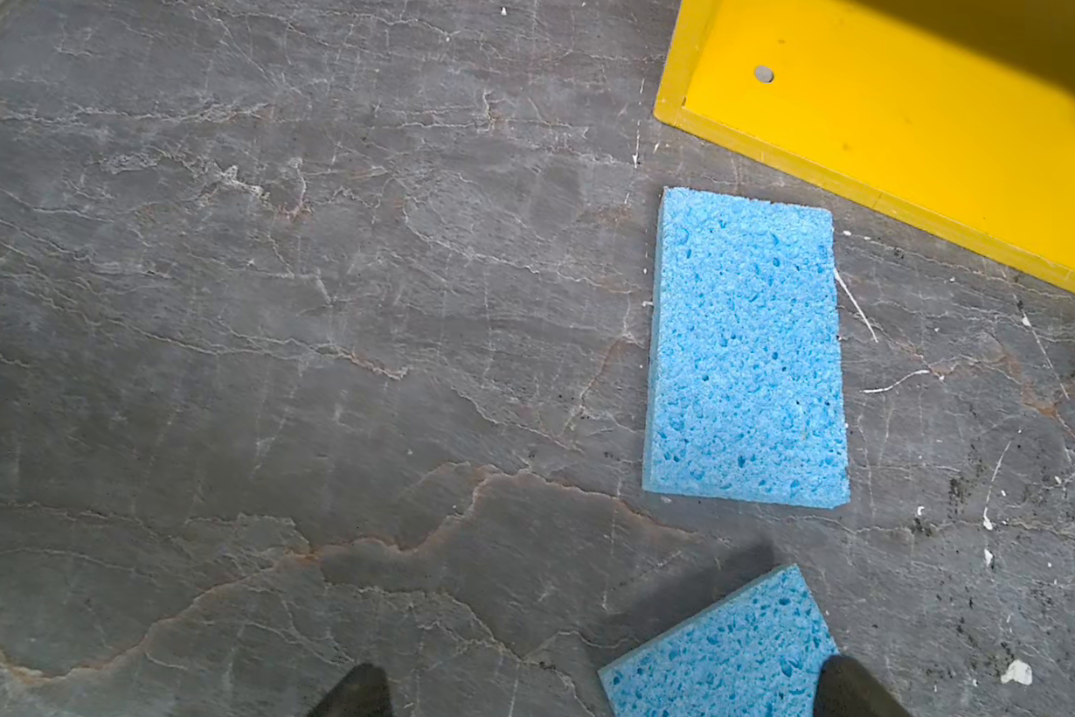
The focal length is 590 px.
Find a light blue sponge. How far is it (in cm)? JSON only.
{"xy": [742, 387], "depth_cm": 22.7}
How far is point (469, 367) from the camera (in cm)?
22.9
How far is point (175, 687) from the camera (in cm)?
18.3
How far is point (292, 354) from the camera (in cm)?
22.2
